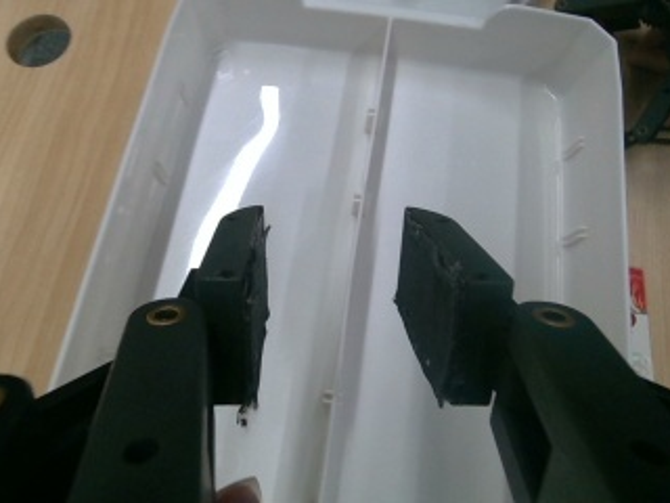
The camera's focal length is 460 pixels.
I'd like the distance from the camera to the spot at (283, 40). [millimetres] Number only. 195
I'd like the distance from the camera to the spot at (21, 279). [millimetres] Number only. 276
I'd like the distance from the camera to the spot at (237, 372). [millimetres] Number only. 81
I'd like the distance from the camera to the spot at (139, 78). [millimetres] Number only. 323
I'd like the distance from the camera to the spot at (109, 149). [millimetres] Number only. 305
